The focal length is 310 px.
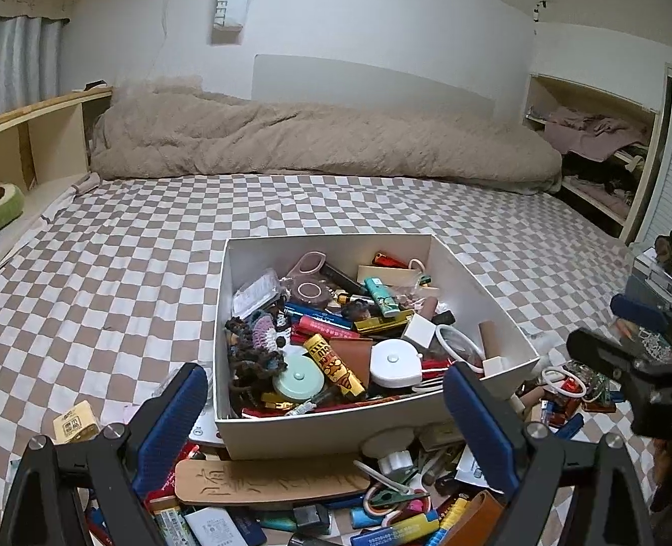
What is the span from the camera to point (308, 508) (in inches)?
7.88

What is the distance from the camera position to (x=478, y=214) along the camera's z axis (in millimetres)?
864

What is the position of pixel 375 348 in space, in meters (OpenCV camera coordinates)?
(0.039, 0.075, 0.300)

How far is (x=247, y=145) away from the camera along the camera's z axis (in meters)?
0.886

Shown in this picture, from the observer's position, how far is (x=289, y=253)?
1.356 ft

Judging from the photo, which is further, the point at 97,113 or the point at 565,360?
the point at 97,113

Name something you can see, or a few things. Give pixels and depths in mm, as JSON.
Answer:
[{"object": "small yellow packet", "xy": [74, 421], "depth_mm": 190}, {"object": "long wooden shoehorn", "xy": [270, 481], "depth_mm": 208}, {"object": "beige duvet", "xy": [315, 141], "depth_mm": 945}, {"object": "white box", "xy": [471, 282], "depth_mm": 368}]

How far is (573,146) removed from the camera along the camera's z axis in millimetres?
1031

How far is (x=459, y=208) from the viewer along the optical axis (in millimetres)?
881

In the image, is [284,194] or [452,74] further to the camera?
[452,74]

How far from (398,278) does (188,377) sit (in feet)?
1.139

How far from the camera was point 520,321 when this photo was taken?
1.575 ft

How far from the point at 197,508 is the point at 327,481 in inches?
4.45

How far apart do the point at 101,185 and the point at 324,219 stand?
69.0 cm

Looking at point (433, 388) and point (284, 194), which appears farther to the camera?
point (284, 194)

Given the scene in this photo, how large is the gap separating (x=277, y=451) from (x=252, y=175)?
84.6cm

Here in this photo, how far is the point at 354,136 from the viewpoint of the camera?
0.968 m

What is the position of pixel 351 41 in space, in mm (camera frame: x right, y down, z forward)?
(71, -931, 987)
